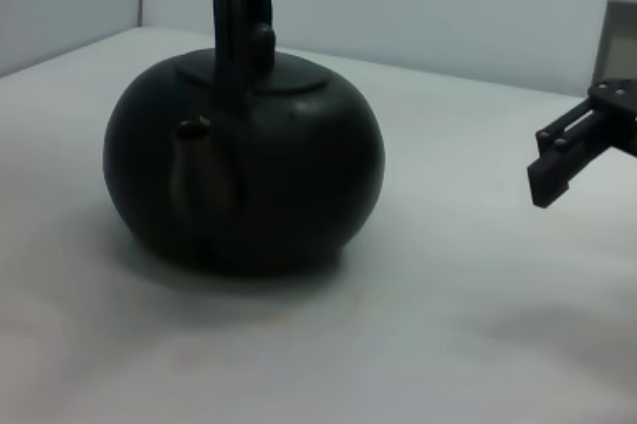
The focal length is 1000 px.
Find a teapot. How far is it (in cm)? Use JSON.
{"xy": [247, 149], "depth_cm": 42.1}
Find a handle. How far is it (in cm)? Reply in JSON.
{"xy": [247, 42], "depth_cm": 43.5}
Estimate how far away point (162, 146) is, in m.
0.435
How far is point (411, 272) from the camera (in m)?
0.478
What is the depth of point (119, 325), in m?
0.411
